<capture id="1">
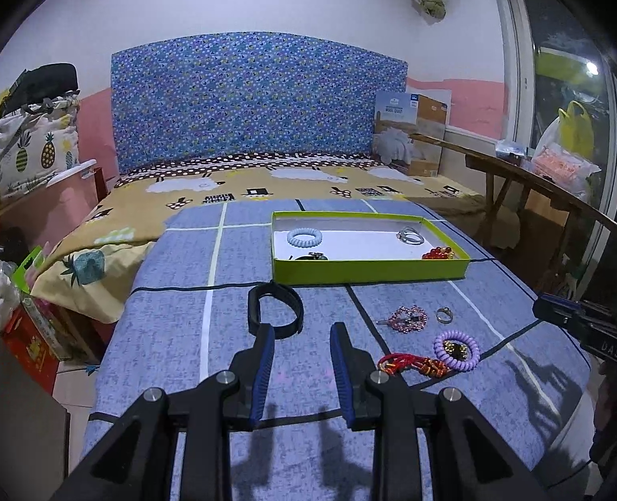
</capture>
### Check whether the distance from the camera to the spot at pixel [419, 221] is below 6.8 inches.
No

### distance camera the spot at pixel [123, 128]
Roughly 39.6 inches

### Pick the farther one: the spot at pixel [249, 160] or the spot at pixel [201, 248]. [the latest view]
The spot at pixel [249, 160]

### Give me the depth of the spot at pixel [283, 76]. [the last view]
Roughly 47.5 inches

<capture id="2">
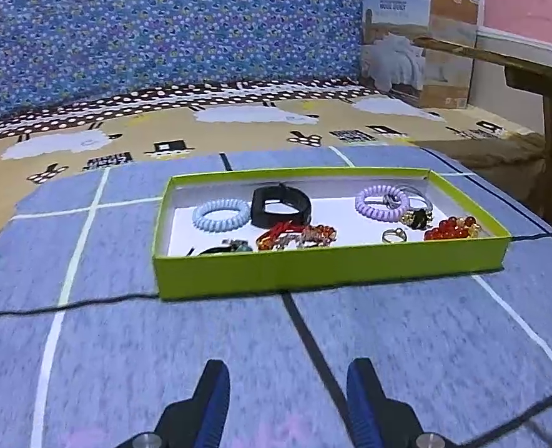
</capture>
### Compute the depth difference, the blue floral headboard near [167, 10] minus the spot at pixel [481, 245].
Roughly 38.2 inches

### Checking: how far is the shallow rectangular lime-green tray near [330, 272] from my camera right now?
Roughly 10.1 inches

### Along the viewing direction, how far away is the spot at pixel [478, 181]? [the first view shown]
Roughly 46.5 inches

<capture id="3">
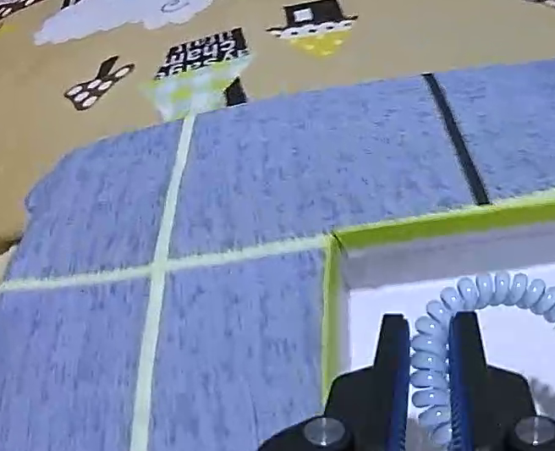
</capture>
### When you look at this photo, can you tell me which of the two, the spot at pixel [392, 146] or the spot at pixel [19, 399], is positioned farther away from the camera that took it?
The spot at pixel [392, 146]

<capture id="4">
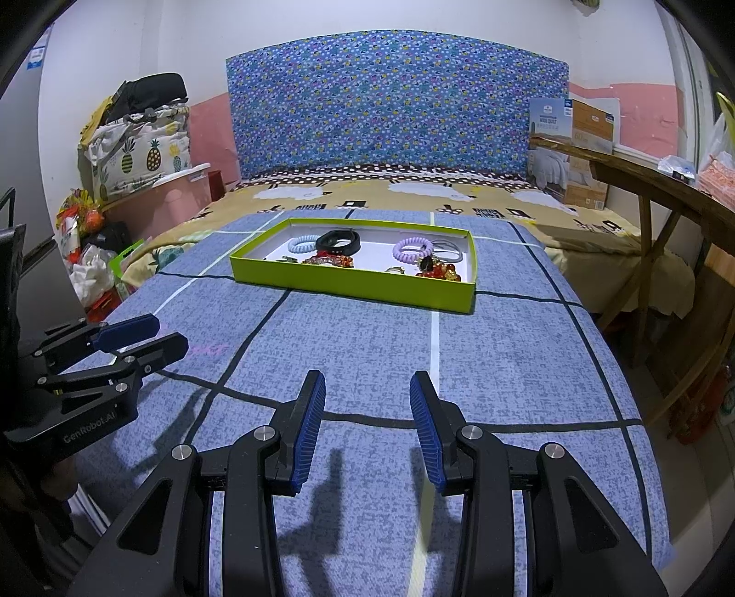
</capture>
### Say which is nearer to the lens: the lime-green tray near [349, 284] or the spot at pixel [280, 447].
The spot at pixel [280, 447]

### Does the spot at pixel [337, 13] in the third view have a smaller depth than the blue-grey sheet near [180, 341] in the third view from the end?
No

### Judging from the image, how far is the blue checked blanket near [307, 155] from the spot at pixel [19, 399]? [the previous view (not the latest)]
Roughly 7.6 inches

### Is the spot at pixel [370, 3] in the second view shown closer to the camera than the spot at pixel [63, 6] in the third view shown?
No

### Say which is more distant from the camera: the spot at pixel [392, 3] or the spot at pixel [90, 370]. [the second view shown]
The spot at pixel [392, 3]

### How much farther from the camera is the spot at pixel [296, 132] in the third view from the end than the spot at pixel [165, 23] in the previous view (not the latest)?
9.6 inches

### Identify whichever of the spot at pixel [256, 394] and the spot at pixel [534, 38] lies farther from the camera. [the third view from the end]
The spot at pixel [534, 38]

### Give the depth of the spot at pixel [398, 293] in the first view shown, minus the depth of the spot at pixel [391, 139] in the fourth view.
-40.3 inches

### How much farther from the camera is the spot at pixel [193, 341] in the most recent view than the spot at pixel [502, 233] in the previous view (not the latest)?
2.1 inches

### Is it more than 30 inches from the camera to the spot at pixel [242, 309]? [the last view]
No

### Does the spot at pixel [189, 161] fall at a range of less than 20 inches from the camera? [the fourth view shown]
No

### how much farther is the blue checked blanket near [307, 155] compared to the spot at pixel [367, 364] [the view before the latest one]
Roughly 3.7 inches

